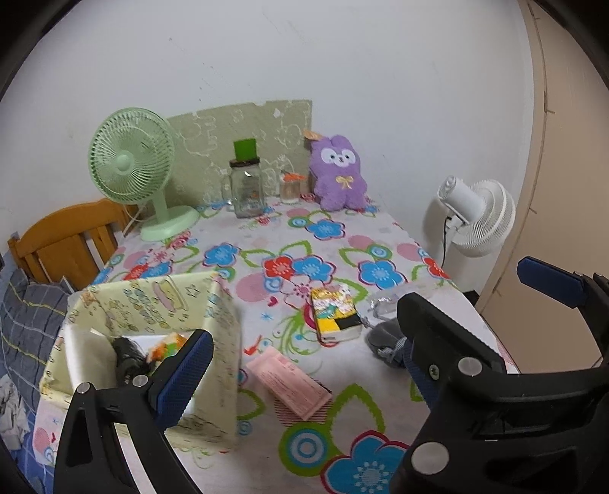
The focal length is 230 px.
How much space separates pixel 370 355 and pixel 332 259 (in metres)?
0.195

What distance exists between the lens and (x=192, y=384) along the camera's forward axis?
3.20 inches

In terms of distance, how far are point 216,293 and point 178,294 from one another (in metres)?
0.059

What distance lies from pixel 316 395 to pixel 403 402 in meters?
0.093

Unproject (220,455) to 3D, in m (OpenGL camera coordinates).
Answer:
(-0.082, -0.179, -0.156)

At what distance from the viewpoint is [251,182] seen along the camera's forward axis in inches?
19.74

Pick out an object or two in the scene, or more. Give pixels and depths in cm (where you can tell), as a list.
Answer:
- wooden headboard [65,243]
- green lid [245,150]: 46.6 cm
- purple plush [337,175]: 54.2 cm
- small jar [291,188]: 58.6 cm
- pink tissue packet [289,384]: 21.6 cm
- yellow cartoon packet [335,312]: 27.8 cm

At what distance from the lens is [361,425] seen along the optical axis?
0.184m

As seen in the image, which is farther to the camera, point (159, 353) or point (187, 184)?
point (187, 184)

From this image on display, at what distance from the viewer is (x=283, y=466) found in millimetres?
152

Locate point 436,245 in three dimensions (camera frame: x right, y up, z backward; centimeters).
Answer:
(55.9, 8.6, -90.7)

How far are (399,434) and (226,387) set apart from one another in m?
0.169

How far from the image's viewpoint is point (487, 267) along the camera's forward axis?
3.577ft

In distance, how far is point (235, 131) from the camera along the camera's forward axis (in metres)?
0.541

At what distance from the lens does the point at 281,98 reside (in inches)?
20.03

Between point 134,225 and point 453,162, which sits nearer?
point 134,225

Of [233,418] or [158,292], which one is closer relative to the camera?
[233,418]

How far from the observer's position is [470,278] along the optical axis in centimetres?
113.7
